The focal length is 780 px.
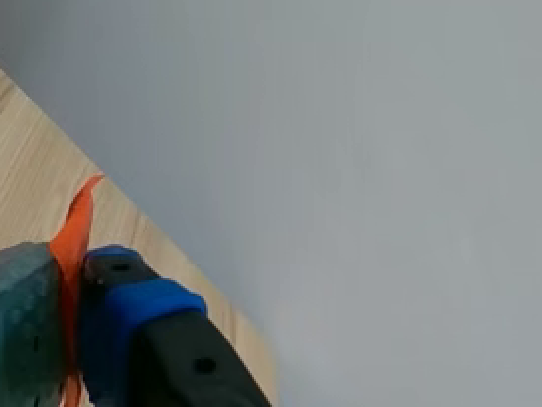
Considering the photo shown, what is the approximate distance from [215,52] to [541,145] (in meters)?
0.314

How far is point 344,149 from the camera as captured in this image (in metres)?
0.770

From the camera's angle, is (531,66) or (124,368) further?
(531,66)

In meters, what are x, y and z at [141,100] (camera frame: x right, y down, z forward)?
(-0.138, -0.110, 0.828)

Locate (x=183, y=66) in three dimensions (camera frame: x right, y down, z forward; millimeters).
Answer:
(-91, -140, 807)

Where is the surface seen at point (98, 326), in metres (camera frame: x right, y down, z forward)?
(-0.026, 0.019, 0.115)

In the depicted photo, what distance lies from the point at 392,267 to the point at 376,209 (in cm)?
5.8

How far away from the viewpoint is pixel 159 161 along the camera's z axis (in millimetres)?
835

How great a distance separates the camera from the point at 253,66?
0.783 m

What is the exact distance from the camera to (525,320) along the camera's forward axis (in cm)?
74.4

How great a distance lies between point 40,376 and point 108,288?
0.067 ft

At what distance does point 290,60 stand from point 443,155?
0.169m

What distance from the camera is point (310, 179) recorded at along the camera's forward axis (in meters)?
0.786

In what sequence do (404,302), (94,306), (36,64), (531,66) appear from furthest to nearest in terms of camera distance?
(36,64) → (404,302) → (531,66) → (94,306)

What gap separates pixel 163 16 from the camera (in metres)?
0.804

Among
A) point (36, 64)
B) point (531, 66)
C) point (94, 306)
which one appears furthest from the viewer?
point (36, 64)

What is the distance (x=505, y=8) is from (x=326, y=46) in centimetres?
15.5

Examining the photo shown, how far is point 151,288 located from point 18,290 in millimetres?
19

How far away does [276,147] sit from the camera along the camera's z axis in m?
0.790

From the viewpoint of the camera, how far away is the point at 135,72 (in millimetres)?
824

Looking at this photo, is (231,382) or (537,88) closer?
(231,382)

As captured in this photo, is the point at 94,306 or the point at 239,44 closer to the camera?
the point at 94,306

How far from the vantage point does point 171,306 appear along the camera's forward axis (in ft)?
0.341
